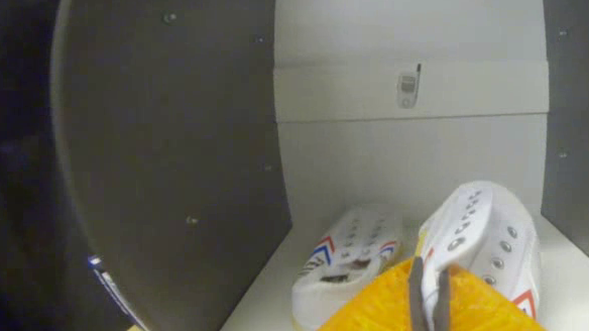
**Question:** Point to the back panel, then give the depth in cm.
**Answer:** (411, 4), 33.3 centimeters

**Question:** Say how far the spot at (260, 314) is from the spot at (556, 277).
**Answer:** About 26.9 centimeters.

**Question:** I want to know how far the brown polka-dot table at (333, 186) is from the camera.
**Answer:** I can't tell, because I don't see any brown polka-dot table.

